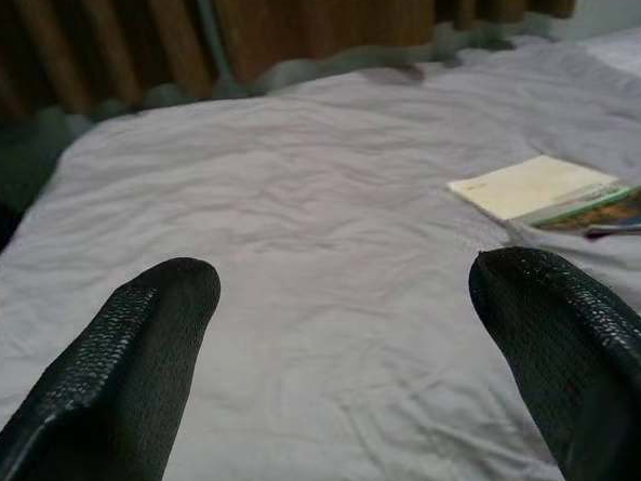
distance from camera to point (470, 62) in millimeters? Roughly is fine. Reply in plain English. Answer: Looking through the camera, point (470, 62) is about 1108 millimeters away.
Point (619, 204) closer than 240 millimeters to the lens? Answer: No
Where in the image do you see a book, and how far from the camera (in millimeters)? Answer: (553, 189), 628 millimeters
